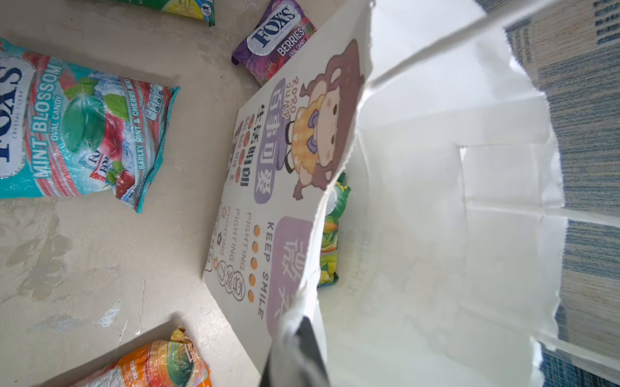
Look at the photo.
Depth estimate for the point at 534,356, please. (in centimetres) Reply in plain English.
About 21.5 cm from the camera.
Looking at this photo, what's the depth of the point at 16,234? (in centimetres) Reply in plain English.
Its depth is about 22.7 cm.
Estimate the distance between the camera and the point at 16,29. (in centimetres) Reply in plain English.
It's roughly 22.2 cm from the lens.
In terms of distance to the camera, which is greater: the point at 119,87 or the point at 585,285? Reply in plain English.
That's the point at 585,285.
If I'm looking through this camera, how far away is the point at 74,352? (in centimetres) Reply in plain English.
Roughly 25.2 cm from the viewpoint.
